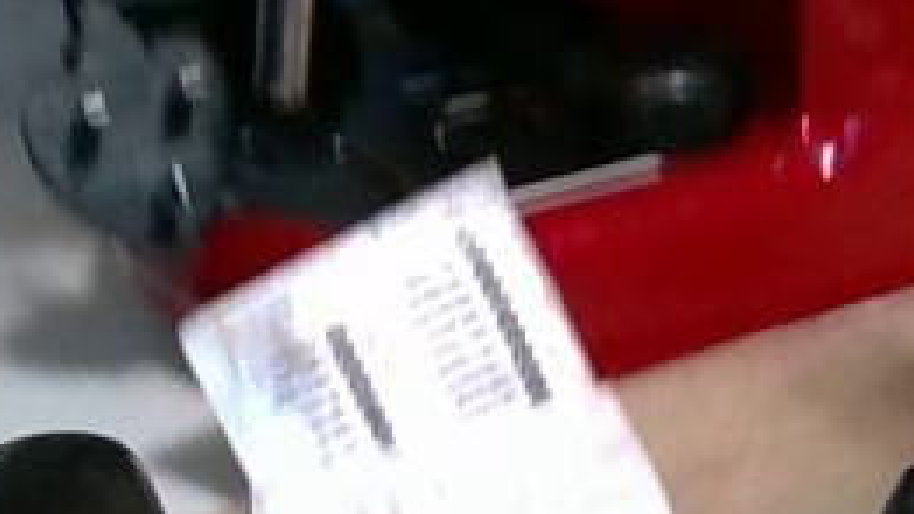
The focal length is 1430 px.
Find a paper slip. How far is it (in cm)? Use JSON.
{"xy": [439, 456], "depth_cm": 27.8}
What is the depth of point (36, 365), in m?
0.373
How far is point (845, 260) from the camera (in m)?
0.328
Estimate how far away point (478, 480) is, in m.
0.271
